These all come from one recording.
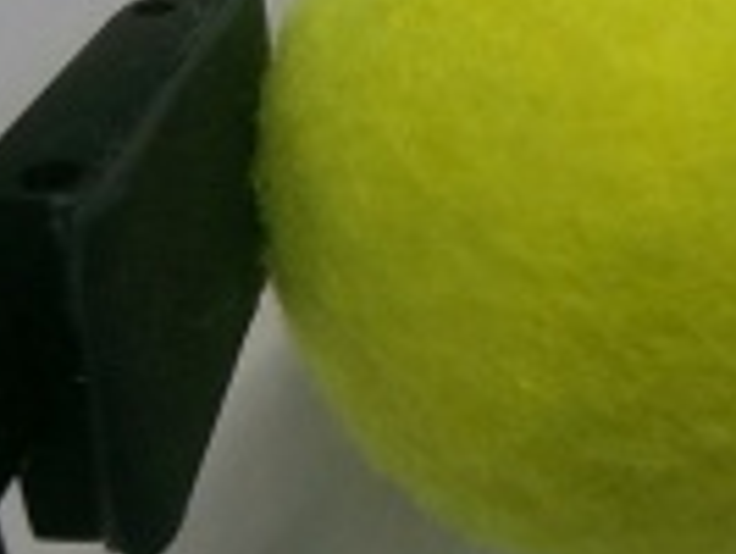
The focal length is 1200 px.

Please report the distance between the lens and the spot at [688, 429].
8.3 cm
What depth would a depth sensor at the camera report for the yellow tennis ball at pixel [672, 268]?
7.8 cm
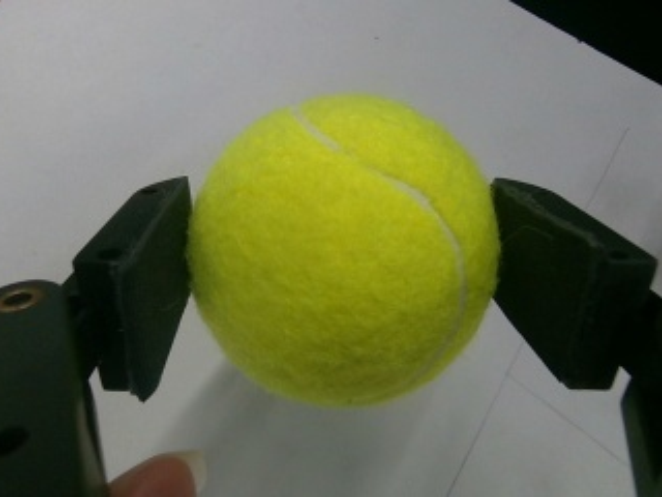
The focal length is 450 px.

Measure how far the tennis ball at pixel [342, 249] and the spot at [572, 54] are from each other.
29.8 cm
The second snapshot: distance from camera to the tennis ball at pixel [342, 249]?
8.1 cm
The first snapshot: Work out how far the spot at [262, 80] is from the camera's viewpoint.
10.6 cm
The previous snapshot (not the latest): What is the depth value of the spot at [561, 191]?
8.0 cm
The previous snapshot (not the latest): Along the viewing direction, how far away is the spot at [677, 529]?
8.9 cm
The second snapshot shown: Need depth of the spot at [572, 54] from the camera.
30.0 cm
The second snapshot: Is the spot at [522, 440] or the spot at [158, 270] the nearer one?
the spot at [158, 270]
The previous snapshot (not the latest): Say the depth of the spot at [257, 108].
10.5 cm
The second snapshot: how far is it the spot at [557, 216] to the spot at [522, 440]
11.2 cm
